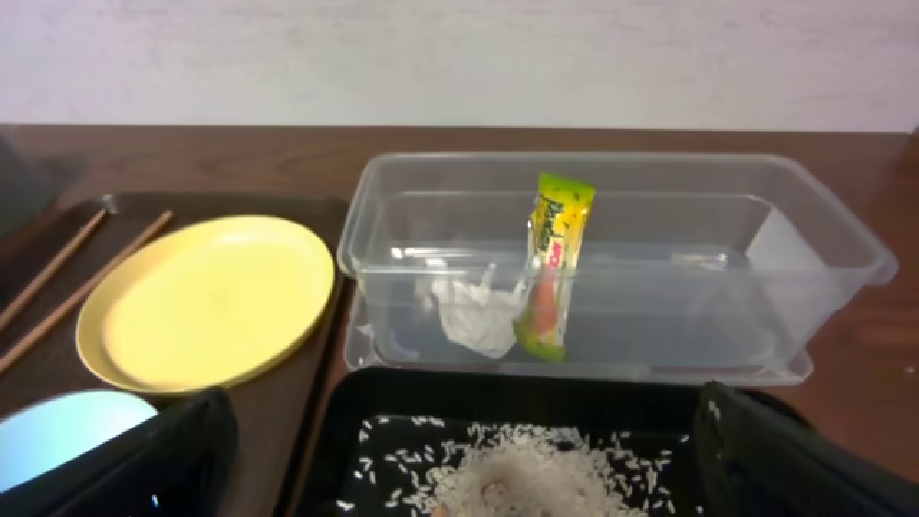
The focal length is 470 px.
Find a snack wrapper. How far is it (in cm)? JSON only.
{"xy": [560, 216], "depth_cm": 34.2}
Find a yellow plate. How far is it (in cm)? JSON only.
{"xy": [206, 308], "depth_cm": 36.9}
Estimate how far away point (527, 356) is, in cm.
31.1
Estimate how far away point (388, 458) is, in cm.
27.8
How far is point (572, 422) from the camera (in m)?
0.290
